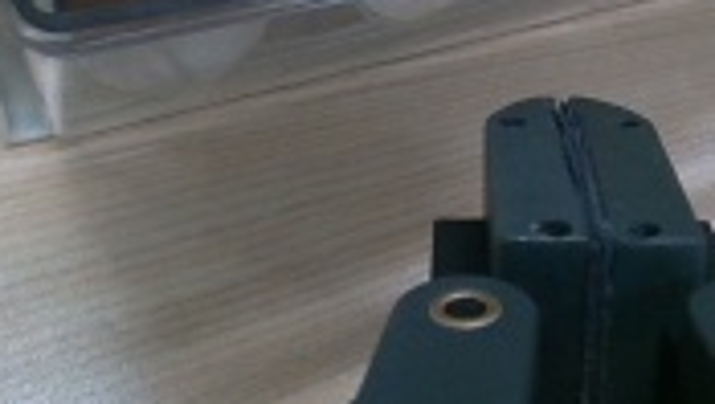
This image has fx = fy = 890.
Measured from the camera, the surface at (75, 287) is 168 mm away.
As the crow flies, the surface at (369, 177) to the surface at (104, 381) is 64 mm.
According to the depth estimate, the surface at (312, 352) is 167 mm from the camera.
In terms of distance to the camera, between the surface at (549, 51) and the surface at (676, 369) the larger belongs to the surface at (549, 51).
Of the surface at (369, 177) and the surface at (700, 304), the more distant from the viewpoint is the surface at (369, 177).
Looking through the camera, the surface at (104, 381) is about 160 mm away.
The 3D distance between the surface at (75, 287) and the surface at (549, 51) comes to 118 mm.
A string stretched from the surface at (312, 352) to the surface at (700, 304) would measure 101 mm.
